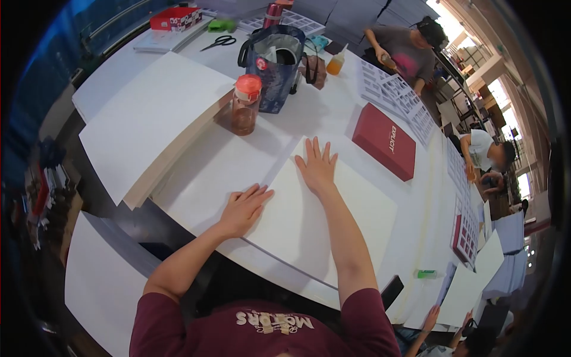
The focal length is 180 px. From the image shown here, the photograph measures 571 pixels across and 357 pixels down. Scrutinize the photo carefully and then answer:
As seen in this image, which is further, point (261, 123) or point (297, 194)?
point (261, 123)

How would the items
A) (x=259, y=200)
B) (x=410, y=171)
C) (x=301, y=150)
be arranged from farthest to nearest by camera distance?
(x=410, y=171), (x=301, y=150), (x=259, y=200)

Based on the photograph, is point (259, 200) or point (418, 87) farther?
point (418, 87)

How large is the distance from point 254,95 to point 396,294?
787mm

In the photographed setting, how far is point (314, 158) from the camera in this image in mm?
513

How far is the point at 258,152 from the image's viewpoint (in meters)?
0.540

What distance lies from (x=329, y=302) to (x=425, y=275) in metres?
0.499

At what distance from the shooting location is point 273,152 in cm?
54.9

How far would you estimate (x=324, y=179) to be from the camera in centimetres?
45.4

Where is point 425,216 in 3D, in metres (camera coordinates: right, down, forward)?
(0.603, 0.138, 0.593)

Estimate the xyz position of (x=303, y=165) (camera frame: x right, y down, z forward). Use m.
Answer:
(0.056, -0.051, 0.498)

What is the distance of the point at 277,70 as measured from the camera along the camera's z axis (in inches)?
15.11

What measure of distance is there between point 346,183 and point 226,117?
0.428 m

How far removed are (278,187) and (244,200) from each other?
0.093 m

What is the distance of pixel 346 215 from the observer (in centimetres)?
39.7

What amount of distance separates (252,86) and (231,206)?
29.0 centimetres

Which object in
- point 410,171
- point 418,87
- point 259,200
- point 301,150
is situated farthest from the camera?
point 418,87

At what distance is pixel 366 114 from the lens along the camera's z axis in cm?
64.6

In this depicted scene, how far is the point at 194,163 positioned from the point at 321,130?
1.422ft

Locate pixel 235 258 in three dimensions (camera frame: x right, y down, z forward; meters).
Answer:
(-0.119, 0.185, 0.419)

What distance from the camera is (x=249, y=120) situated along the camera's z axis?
50.0 centimetres

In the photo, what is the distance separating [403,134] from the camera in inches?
26.46
